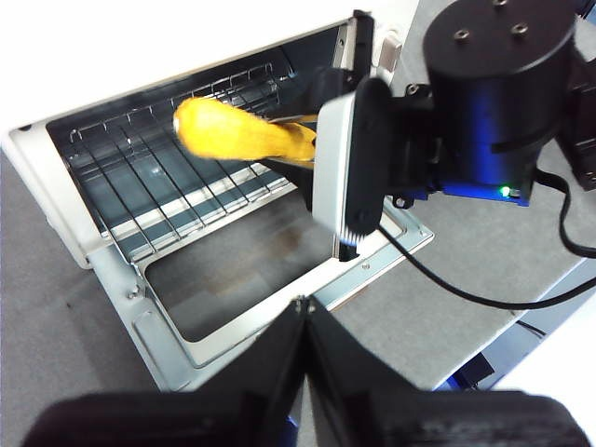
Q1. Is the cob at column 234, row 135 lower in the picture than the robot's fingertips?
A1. no

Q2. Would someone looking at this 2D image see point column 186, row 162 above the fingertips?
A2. yes

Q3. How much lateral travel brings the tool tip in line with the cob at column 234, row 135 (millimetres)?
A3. left by 38

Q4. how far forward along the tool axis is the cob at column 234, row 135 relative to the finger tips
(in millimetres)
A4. 118

